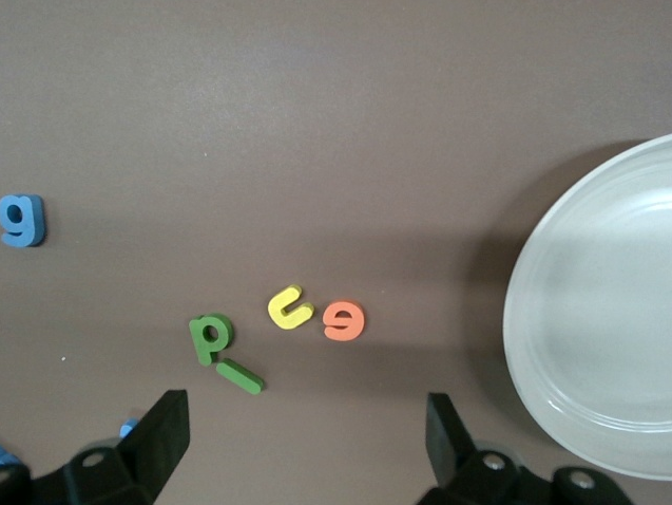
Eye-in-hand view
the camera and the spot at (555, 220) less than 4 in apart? no
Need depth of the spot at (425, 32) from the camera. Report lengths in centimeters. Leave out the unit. 22.2
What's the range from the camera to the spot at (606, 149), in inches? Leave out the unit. 8.9
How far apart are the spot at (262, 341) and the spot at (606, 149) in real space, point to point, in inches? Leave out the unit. 9.2
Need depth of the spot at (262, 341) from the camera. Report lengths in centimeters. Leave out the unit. 26.5
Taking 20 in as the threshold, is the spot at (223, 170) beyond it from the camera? no
